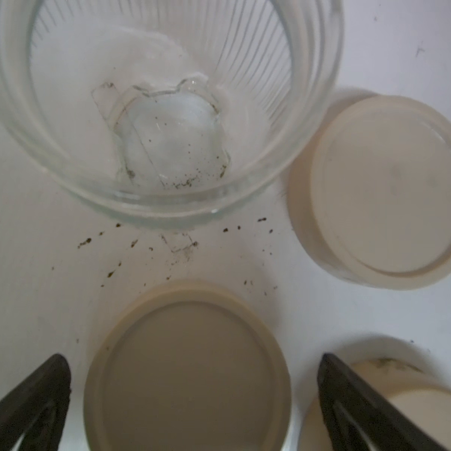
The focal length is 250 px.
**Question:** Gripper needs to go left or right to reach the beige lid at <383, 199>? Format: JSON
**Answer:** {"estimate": "right"}

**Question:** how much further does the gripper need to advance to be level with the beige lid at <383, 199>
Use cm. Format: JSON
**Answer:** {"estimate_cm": 4.3}

